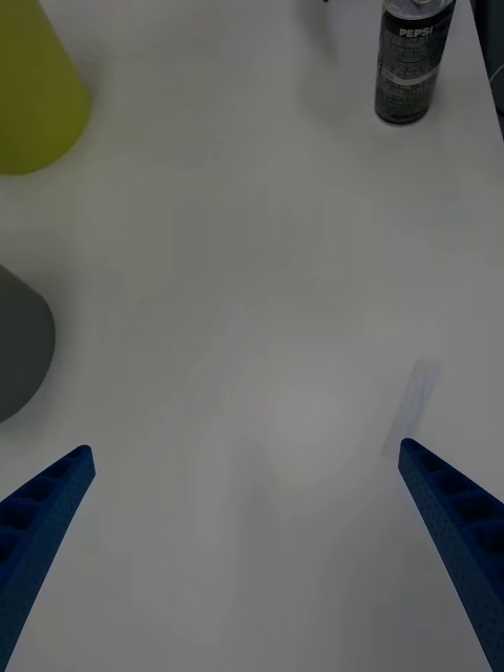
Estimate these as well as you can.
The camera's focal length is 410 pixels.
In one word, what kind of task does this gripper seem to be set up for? Grasping
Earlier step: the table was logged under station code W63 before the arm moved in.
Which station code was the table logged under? The table was logged under station code W63.
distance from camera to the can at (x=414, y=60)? Approximately 34.2 centimetres.
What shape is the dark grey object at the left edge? It looks rounded, with a curved edge facing the middle of the table.
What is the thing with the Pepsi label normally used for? It is normally used to hold a soft drink.
